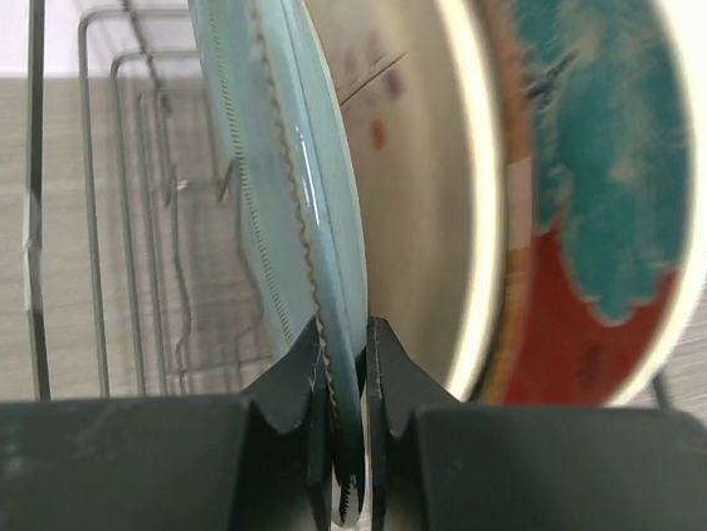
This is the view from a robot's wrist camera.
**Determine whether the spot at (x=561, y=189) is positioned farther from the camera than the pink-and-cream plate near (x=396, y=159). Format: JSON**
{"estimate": true}

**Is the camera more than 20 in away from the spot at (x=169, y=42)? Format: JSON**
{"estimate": false}

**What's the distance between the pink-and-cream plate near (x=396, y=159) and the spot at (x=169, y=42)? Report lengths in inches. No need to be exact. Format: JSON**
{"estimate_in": 8}

